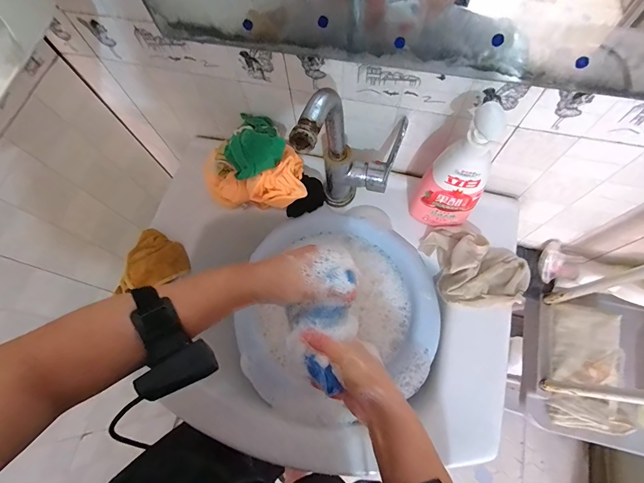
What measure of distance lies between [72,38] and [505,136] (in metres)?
0.611

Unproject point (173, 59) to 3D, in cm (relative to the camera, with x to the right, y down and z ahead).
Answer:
(-20.4, -25.0, 46.2)

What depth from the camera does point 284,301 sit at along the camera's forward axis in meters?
0.362

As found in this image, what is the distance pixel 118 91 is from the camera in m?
0.554

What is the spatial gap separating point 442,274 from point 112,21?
1.858 ft

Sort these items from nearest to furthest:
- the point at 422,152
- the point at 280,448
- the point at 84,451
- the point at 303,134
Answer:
the point at 303,134, the point at 280,448, the point at 422,152, the point at 84,451

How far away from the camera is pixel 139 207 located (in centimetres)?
72.0

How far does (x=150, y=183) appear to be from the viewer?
2.396 feet

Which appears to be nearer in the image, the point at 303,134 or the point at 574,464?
the point at 303,134

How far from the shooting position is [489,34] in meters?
0.324

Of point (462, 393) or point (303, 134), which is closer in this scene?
point (303, 134)

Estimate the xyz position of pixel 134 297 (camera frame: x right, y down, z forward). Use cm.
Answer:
(-18.2, 5.4, 32.7)

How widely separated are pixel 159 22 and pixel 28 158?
0.953ft

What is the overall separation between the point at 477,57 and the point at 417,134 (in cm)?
14.3

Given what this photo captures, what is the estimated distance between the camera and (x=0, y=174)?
465mm

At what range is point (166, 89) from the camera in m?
0.530

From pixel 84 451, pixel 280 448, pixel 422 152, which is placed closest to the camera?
pixel 280 448

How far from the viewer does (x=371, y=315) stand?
0.512 metres

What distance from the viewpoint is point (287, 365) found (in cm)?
49.0

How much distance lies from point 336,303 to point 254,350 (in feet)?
0.616

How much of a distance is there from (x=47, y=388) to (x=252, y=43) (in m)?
0.401

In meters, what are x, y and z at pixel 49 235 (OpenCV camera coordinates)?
(-0.453, -0.011, 0.560)
